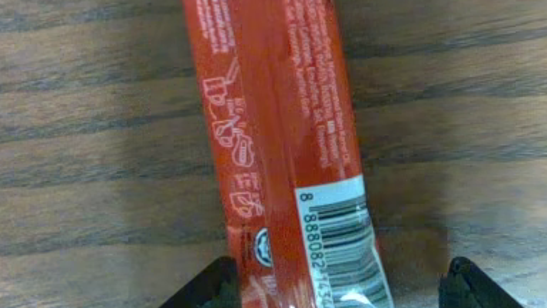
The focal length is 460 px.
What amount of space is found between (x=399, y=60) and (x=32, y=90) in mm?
78

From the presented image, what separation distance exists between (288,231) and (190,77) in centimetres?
3.9

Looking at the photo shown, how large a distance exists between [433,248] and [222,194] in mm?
47

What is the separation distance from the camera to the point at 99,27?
101 mm

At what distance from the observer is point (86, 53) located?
0.102m

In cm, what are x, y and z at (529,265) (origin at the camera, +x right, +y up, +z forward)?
(5.7, -2.5, 9.8)

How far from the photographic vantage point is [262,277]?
9.0cm

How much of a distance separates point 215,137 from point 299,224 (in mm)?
22

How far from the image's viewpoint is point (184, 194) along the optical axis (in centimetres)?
10.5

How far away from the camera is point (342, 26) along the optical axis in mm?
94

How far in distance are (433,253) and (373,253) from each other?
0.071 ft

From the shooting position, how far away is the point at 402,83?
95 millimetres

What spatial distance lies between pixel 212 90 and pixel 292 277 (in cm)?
3.8

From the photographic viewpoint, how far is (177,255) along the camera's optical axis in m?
0.107

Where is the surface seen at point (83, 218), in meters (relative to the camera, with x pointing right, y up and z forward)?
(-0.041, -0.014, 0.109)

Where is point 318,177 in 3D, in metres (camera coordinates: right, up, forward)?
(0.008, -0.004, 0.084)

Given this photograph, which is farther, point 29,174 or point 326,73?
point 29,174

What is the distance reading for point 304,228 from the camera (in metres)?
0.086

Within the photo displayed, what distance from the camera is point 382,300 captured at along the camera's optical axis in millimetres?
87

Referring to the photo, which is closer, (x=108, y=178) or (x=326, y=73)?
(x=326, y=73)

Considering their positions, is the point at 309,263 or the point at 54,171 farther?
the point at 54,171
